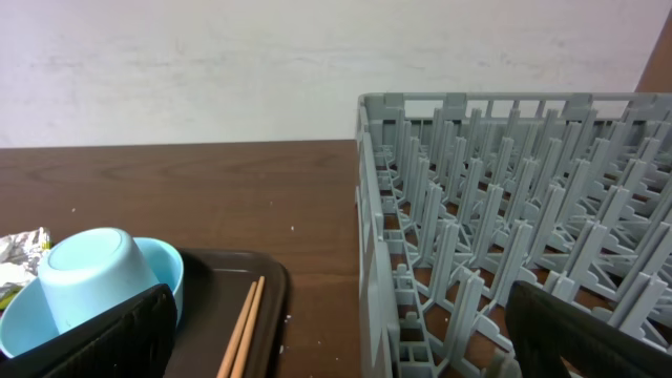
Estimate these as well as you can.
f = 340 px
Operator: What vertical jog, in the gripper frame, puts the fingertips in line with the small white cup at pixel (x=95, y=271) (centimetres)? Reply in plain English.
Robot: The up/down move of the end effector in its own frame that lines it up with the small white cup at pixel (x=95, y=271) is 7.1 cm down.
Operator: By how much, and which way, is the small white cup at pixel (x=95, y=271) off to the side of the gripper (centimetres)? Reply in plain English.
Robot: Centering the tool tip on the small white cup at pixel (x=95, y=271) calls for a sideways translation of 15.7 cm left.
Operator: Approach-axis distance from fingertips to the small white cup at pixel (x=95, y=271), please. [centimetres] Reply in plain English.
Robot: The fingertips would come level with the small white cup at pixel (x=95, y=271) after a forward move of 10.5 cm.
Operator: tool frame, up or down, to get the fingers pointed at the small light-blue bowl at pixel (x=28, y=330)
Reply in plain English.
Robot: In the gripper frame, the vertical direction toward the small light-blue bowl at pixel (x=28, y=330) is down.
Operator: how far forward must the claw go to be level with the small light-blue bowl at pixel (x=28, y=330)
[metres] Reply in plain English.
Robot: The remaining forward travel before the fingers are even with the small light-blue bowl at pixel (x=28, y=330) is 0.107 m.
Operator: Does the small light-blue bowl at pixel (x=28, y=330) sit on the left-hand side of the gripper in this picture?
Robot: Yes
